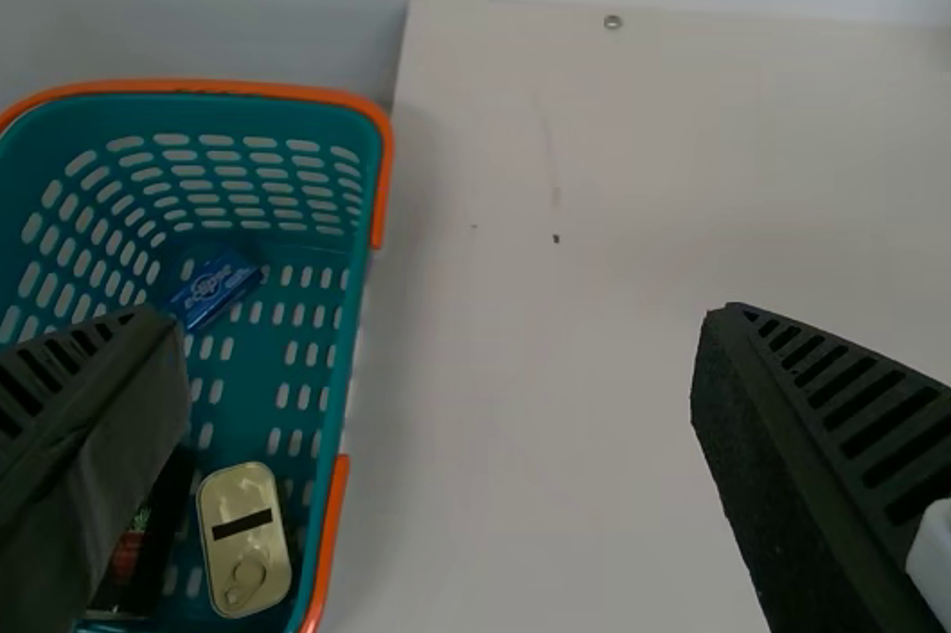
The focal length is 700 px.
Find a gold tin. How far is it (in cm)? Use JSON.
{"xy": [247, 542], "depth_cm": 48.8}
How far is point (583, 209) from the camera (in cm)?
50.2
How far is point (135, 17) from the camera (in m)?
0.620
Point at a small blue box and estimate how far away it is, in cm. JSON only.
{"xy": [213, 288], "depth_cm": 60.2}
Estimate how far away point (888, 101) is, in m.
0.548
